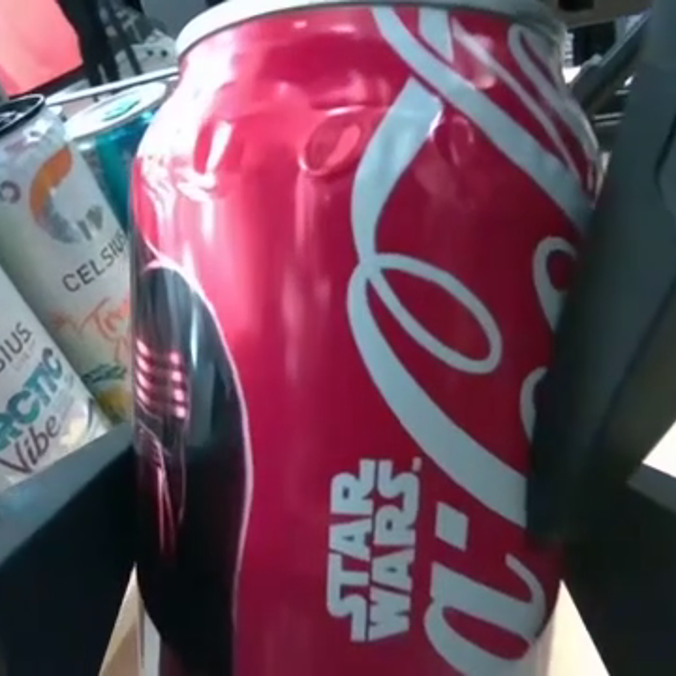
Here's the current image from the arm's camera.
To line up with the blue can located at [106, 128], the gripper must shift left.
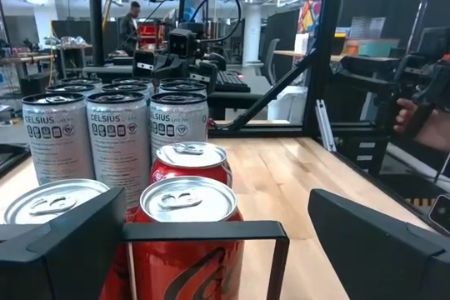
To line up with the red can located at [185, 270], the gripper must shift left.
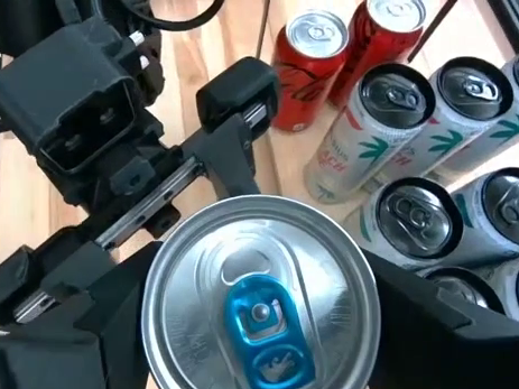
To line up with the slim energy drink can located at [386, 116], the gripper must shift right.
